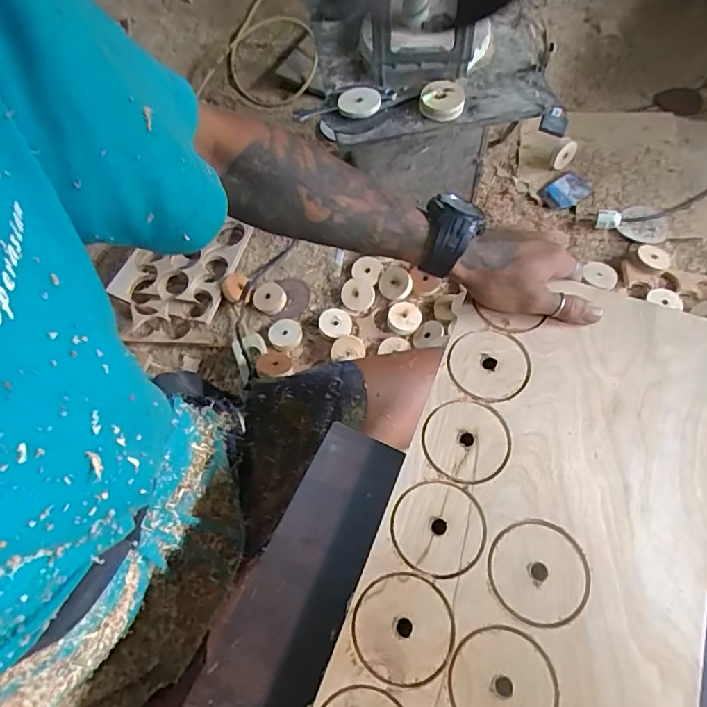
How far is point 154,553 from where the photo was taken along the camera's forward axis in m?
0.41

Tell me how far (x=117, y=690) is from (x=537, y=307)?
45.7cm

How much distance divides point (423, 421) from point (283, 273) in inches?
29.73

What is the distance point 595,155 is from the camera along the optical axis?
1.16 meters

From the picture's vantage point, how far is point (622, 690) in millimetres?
310

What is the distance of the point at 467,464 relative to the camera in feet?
1.23

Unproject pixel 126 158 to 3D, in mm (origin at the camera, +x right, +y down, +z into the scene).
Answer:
(-109, -93, 242)

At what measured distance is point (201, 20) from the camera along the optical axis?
1.64m

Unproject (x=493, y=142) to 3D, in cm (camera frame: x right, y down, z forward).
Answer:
(33.2, -50.1, 119.6)

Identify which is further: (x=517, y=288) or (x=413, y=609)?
(x=517, y=288)

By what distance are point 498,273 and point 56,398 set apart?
32.9 centimetres

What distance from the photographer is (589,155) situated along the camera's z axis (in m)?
1.17

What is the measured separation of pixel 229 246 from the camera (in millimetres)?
1099

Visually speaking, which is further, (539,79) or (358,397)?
(539,79)

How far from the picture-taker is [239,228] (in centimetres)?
113.0

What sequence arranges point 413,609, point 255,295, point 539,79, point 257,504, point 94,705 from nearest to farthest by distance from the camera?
point 413,609 → point 94,705 → point 257,504 → point 539,79 → point 255,295

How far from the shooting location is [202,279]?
1.04m

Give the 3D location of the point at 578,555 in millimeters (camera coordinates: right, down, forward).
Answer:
(154, 139, 347)

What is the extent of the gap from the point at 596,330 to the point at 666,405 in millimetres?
79

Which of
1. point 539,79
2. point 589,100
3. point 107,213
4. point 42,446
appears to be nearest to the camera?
point 42,446

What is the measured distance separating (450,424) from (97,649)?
1.050 feet

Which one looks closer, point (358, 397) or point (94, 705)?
point (94, 705)

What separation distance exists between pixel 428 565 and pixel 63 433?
24.4 centimetres
